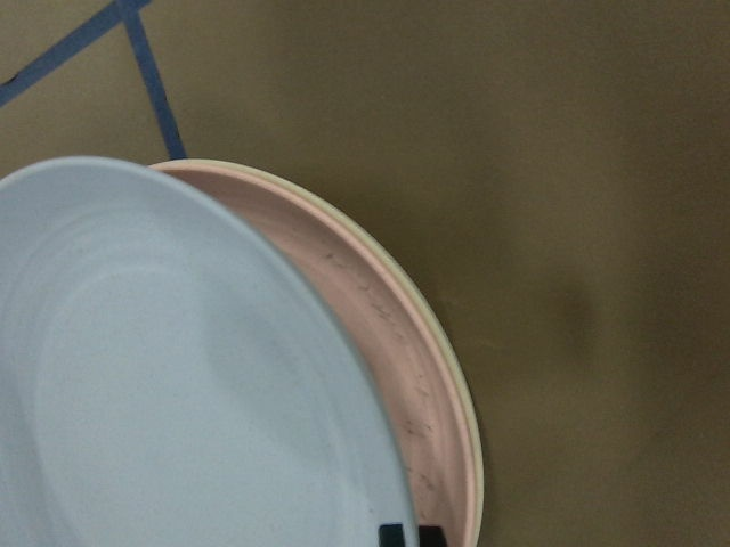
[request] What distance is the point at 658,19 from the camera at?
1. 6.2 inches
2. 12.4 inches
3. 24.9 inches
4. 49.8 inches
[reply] 1
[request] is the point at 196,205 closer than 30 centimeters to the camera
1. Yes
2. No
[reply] 1
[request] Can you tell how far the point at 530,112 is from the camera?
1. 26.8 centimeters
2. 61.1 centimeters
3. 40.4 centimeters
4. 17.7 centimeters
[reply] 4
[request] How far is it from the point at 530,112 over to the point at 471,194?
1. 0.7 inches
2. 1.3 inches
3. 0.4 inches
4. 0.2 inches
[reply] 2
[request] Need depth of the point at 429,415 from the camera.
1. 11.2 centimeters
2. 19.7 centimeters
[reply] 2
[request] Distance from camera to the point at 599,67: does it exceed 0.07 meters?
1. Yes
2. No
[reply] 1
